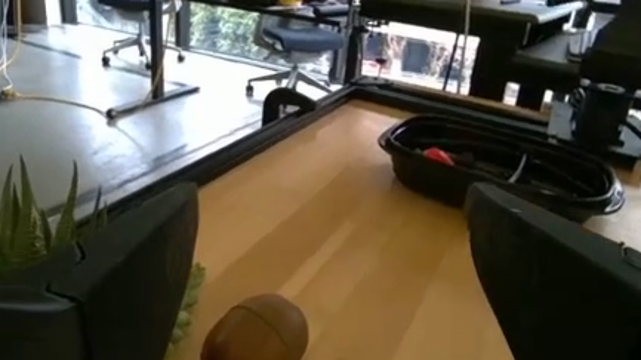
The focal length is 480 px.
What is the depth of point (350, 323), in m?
0.33
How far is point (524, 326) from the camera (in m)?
0.08
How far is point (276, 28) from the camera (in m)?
2.84
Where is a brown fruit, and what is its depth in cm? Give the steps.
Pixel: (255, 340)
Edge pixels: (205, 340), (308, 340)
Apparent size = 308 - 205 = 103 px
Physical size ≈ 6.0 cm
Distance from the camera = focal length * physical size / apparent size = 480 * 6.0 / 103 = 28.0 cm
